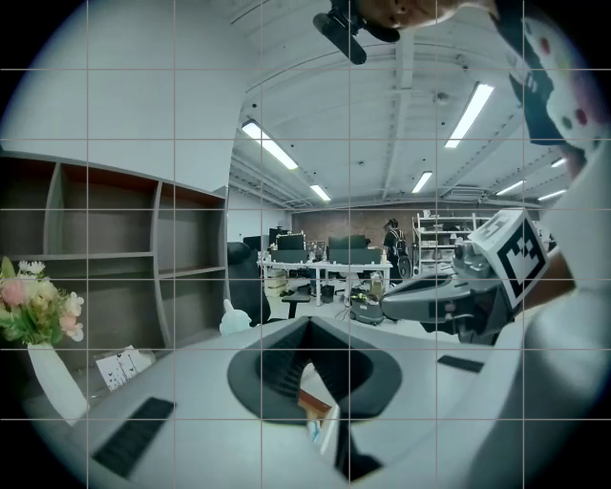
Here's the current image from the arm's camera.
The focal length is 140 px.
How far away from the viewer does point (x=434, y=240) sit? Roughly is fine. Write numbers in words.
three hundred sixty-eight centimetres
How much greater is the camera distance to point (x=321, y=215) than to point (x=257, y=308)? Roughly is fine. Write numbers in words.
four hundred three centimetres
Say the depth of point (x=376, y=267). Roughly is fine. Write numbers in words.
two hundred four centimetres
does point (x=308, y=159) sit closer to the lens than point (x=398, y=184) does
yes
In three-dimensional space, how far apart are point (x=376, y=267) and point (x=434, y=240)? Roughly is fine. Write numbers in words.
three hundred forty-eight centimetres
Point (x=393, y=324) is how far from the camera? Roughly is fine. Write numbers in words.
one hundred sixty-eight centimetres
